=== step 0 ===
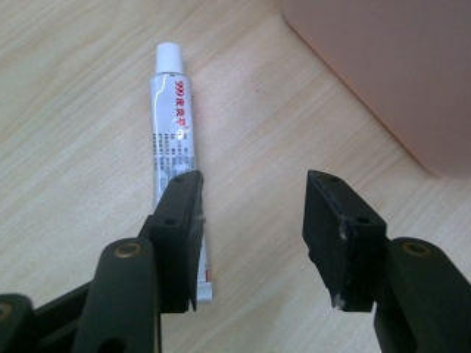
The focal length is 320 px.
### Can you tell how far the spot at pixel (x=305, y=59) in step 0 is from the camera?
7.2 inches

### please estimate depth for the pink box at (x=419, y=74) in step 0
5.3 inches

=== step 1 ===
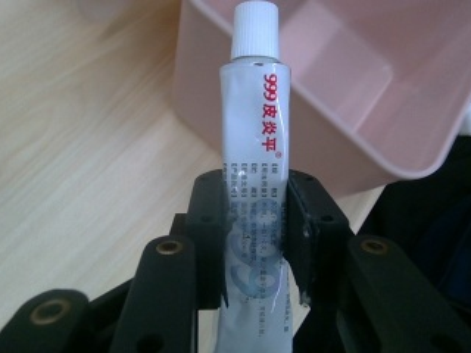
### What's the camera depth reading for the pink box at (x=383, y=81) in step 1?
13.2 inches

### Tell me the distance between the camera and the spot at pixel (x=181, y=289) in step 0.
3.0 inches

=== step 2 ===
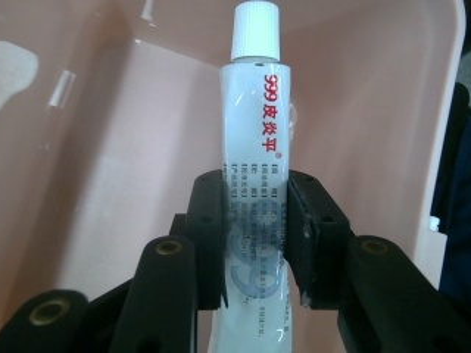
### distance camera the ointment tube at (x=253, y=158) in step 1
3.8 inches

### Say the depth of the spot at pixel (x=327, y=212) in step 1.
3.2 inches

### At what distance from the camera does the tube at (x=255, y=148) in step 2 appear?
3.8 inches

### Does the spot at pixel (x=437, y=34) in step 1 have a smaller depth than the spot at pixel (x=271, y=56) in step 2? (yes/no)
no

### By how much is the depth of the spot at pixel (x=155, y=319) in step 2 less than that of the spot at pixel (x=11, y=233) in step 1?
6.1 inches

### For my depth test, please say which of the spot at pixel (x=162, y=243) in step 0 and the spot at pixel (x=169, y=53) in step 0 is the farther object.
the spot at pixel (x=169, y=53) in step 0

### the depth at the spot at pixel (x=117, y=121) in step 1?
9.7 inches

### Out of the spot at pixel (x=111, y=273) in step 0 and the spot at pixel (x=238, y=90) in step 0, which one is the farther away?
the spot at pixel (x=238, y=90) in step 0

